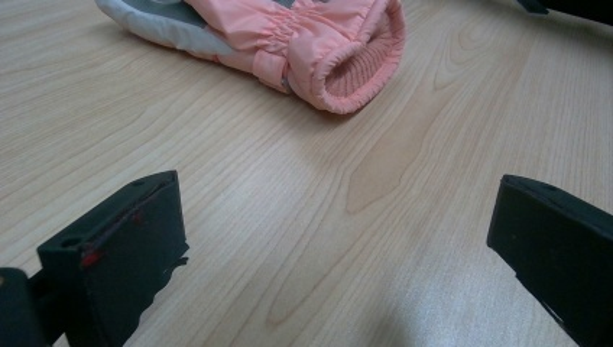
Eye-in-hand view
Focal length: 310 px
Question: Depth ordering question: pixel (227, 55) in front of pixel (263, 334) relative to the camera?
[a] Yes
[b] No
Answer: [b] No

Question: How much distance separates the camera from pixel (285, 256)?
[a] 68.9 cm
[b] 39.3 cm
[c] 12.8 cm
[d] 22.5 cm
Answer: [c] 12.8 cm

Question: Not the pixel distance, the real one: how far is pixel (360, 178) from pixel (29, 181)?
[a] 79.9 cm
[b] 15.6 cm
[c] 46.3 cm
[d] 26.9 cm
Answer: [b] 15.6 cm

Question: For this image, determine the depth of pixel (360, 178).
[a] 6.5 cm
[b] 15.9 cm
[c] 24.9 cm
[d] 10.2 cm
Answer: [b] 15.9 cm

